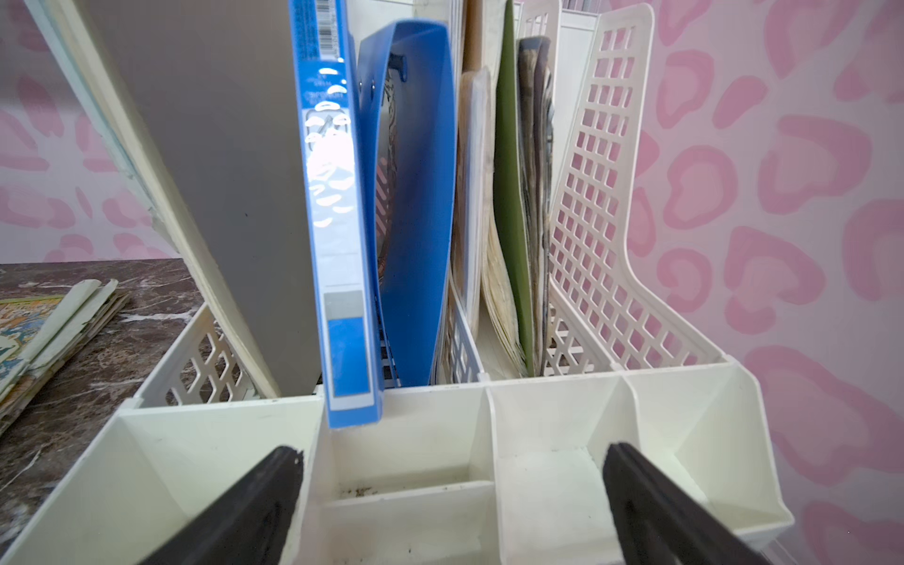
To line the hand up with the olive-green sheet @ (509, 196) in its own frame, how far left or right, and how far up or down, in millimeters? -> 35 mm right and 47 mm up
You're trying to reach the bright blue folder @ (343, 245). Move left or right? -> left
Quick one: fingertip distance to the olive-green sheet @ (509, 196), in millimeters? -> approximately 141 mm
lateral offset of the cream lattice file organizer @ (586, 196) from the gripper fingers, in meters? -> 0.147 m right
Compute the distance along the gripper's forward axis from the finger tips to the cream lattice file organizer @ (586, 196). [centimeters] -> approximately 28.4 cm
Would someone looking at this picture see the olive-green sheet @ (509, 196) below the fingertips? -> no
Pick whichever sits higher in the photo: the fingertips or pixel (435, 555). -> the fingertips
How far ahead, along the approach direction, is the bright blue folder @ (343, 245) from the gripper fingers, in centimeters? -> approximately 4.4 cm
